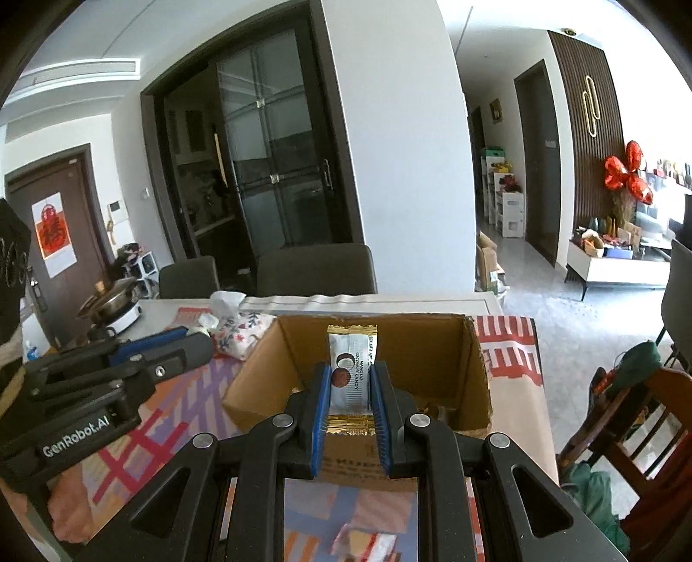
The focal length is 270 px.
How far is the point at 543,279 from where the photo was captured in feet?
6.455

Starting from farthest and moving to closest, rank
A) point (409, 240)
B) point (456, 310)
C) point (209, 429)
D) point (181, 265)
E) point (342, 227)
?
point (342, 227)
point (409, 240)
point (181, 265)
point (456, 310)
point (209, 429)

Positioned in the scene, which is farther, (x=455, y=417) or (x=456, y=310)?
(x=456, y=310)

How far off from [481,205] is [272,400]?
4.351 meters

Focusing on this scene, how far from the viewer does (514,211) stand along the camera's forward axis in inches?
110.90

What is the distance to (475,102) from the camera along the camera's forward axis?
11.049ft

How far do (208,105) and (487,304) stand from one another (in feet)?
11.273

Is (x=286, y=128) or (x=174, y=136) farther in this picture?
(x=174, y=136)

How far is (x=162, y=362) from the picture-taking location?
9.8 cm

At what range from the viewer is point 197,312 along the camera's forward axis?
2.377 feet

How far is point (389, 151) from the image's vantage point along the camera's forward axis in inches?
45.39

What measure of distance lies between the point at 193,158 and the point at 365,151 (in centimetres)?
210.8

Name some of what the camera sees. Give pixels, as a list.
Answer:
- wooden chair (639, 415)
- wrapped snack (368, 544)
- cooker (115, 302)

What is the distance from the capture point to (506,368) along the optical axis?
1.217ft

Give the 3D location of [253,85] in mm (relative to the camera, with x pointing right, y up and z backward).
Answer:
(-584, 1283, -1150)

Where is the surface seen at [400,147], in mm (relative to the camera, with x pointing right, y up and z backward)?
(244, 729, -1130)

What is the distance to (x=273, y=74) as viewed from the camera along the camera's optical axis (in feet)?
3.621

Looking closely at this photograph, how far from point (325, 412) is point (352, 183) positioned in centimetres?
133.5
